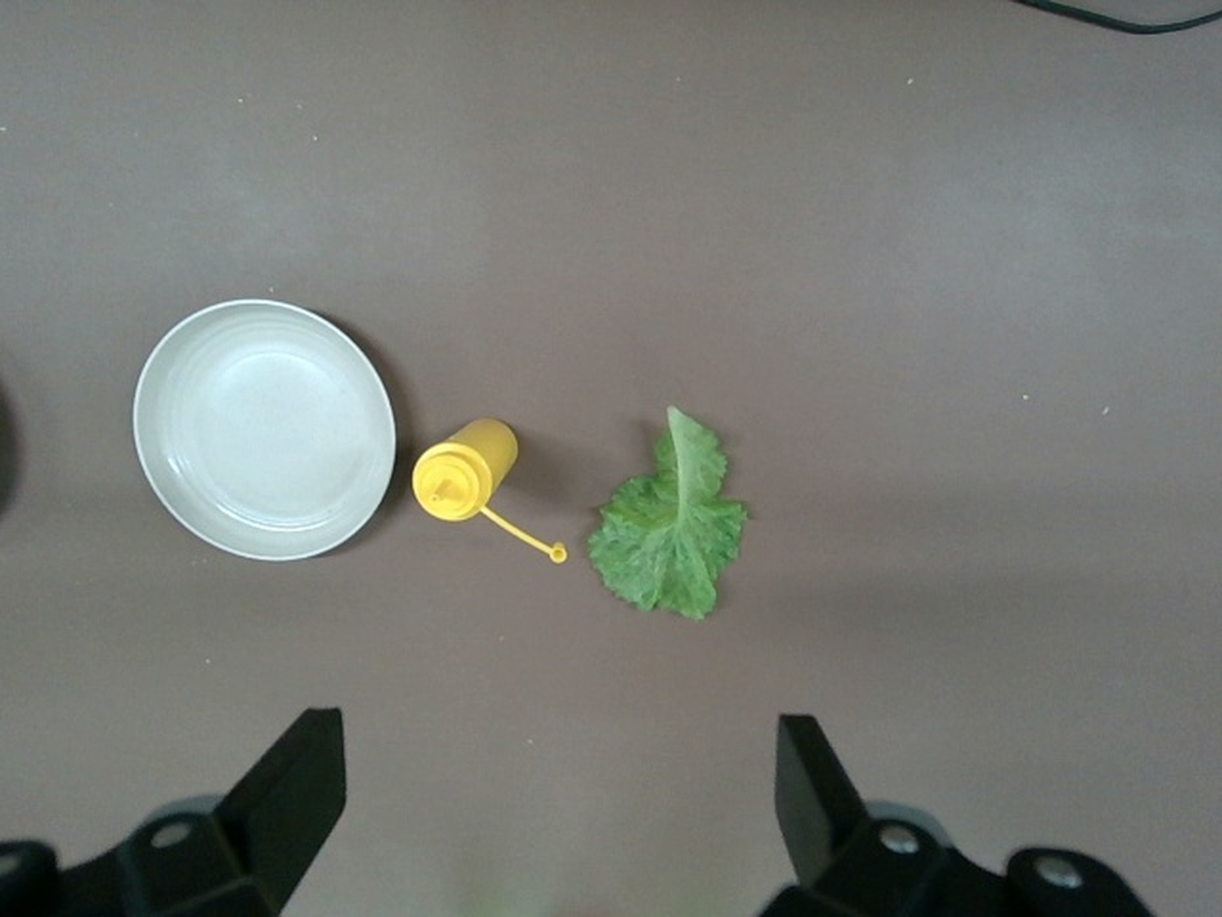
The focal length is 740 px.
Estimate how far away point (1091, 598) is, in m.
0.599
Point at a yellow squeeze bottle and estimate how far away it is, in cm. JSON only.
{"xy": [455, 476], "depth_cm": 42.6}
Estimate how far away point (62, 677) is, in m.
0.618
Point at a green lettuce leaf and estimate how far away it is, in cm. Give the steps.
Pixel: (669, 535)
Edge pixels: (630, 601), (723, 454)
Size in the image = sqrt((723 - 630)^2 + (601 - 454)^2) = 174 px
Physical size ≈ 13.9 cm
Distance = focal length * physical size / size in the image = 740 * 13.9 / 174 = 59.1 cm
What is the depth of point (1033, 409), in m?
0.571
